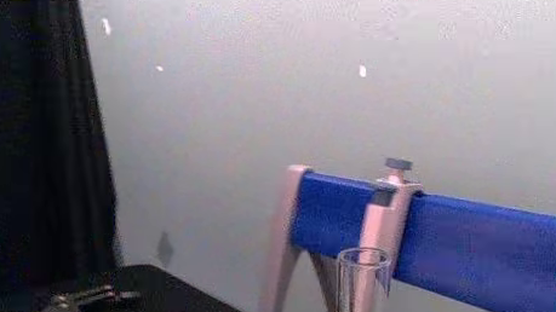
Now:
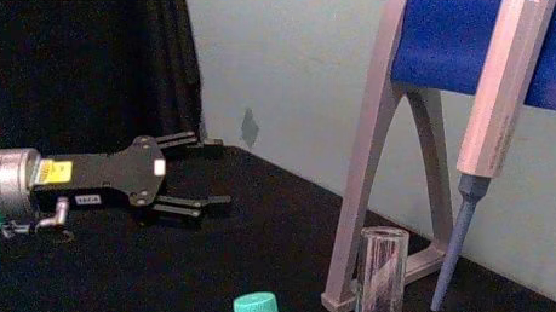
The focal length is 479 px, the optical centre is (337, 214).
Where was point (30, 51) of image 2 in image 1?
out of view
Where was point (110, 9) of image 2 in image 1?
[23, 135]
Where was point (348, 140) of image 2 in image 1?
[259, 268]
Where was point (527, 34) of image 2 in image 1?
[389, 231]
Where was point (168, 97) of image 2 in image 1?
[81, 216]
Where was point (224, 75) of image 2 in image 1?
[140, 197]
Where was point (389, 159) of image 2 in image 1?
[297, 288]
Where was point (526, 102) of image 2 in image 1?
[395, 277]
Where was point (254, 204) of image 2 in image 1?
out of view
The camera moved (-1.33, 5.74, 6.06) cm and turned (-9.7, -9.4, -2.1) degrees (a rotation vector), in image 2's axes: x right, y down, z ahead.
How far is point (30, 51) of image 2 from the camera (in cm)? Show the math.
Match in image 1: out of view, so can't triangulate
Estimated depth ≈ 82.3 cm
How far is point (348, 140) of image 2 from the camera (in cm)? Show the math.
Match in image 1: (259, 268)
Lens distortion: small
Without the rotation = (259, 268) rotated by (9.7, 9.4, 2.1) degrees = (338, 185)
Disparity in y = 185 - 140 = 45 px
Pixels from centre = 185 - 214 = -29 px
Depth = (focal length × move down - pixels from centre × move ahead) / disparity = (479 × 5.74 - (-29) × 6.06) / 45 = (2749.46 - (-175.74)) / 45 = 2925.2 / 45 = 65.0 cm
